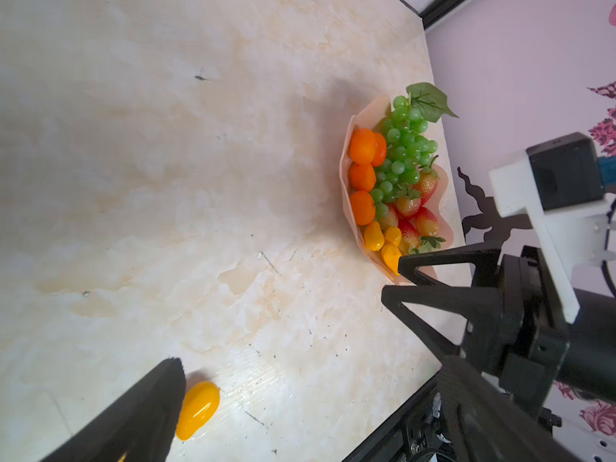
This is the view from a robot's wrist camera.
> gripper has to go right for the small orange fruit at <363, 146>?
Yes.
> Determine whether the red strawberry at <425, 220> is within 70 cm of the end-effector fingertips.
Yes.
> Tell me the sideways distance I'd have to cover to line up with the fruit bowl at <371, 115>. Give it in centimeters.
Laterally, the fruit bowl at <371, 115> lies away from the gripper tips by 8.7 cm right.
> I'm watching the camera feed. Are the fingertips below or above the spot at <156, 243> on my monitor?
The fingertips appear below the spot at <156, 243> in the frame.
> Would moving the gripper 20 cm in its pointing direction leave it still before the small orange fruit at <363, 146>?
Yes.
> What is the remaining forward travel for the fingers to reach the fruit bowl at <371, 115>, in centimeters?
Looking down the gripper's axis, the fingertips are behind the fruit bowl at <371, 115> by 32.8 cm.
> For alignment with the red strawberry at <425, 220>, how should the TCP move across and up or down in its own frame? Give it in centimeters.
In gripper coordinates, pointing the fingers straight at the red strawberry at <425, 220> calls for a shift of 17.2 cm right and 9.0 cm down.
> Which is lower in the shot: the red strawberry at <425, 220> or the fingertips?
The fingertips are lower in the shot.
